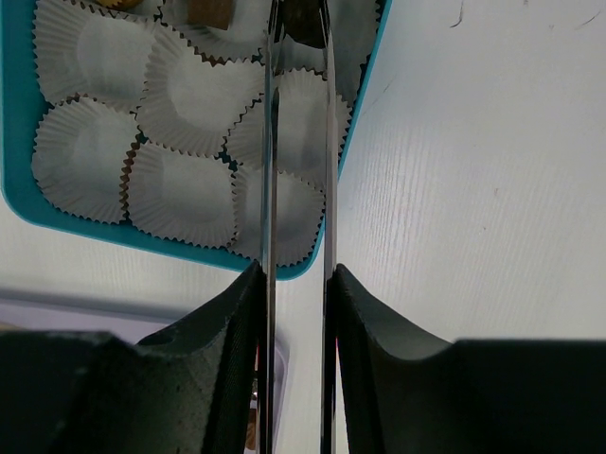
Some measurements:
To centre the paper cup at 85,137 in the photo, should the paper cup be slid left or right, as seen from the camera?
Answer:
right
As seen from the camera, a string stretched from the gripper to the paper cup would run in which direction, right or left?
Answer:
left
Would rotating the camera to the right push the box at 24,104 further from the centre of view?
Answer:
yes
